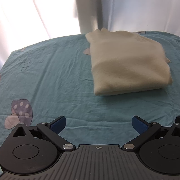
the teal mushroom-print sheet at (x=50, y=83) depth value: 11.7 in
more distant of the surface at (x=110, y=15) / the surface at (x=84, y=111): The surface at (x=110, y=15)
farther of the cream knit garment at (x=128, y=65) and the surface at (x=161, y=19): The surface at (x=161, y=19)
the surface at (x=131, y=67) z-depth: 8.5 in
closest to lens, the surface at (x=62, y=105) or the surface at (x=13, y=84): The surface at (x=62, y=105)
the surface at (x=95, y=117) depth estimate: 8.7 in
